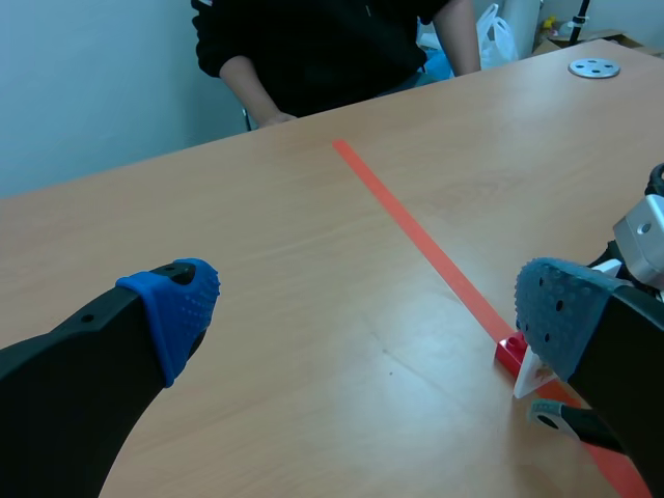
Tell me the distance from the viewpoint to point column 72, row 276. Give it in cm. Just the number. 42
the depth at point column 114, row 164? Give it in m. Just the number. 0.90
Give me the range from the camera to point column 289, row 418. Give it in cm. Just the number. 30
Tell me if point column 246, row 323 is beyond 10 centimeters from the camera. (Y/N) Y
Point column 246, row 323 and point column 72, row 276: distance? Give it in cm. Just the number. 21
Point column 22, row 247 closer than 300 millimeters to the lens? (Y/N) N
